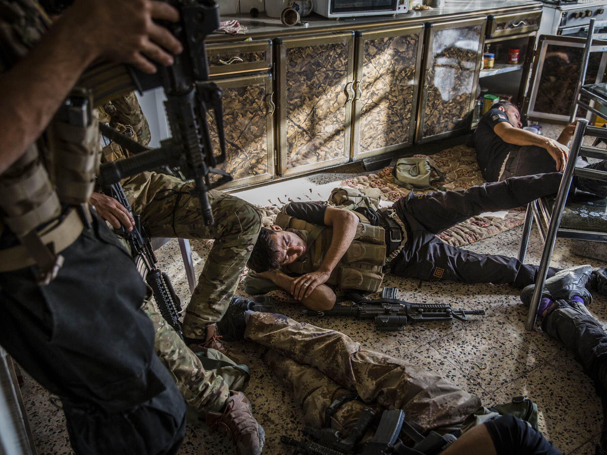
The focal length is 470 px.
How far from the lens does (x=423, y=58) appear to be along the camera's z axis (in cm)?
360

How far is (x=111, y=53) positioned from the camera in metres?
0.86

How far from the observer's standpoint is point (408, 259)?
247cm

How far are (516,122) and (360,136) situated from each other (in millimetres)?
1143

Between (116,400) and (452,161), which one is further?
(452,161)

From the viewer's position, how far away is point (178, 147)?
1.13 meters

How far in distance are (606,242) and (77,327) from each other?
2368 mm

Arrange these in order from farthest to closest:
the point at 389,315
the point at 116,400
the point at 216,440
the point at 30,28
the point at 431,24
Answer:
the point at 431,24, the point at 389,315, the point at 216,440, the point at 116,400, the point at 30,28

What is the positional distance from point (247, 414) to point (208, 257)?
63cm

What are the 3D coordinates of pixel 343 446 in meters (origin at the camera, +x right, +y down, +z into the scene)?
(0.12, 0.68, 1.44)

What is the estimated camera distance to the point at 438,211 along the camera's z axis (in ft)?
8.09

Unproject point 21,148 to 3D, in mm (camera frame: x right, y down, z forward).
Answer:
(-476, -133, 798)

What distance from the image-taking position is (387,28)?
3.31 meters

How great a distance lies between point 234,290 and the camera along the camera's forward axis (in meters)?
1.94

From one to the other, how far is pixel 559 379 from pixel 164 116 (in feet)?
9.66

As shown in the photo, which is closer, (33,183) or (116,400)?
(33,183)

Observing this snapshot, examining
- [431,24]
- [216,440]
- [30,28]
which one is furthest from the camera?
[431,24]

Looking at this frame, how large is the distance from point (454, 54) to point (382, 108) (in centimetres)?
75

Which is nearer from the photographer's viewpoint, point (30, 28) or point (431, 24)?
point (30, 28)

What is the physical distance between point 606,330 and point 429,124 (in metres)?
2.26

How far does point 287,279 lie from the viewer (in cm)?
229

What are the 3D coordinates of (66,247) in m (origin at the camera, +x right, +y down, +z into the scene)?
(-0.48, 0.04, 0.96)

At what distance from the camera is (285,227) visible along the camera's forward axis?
2385 millimetres
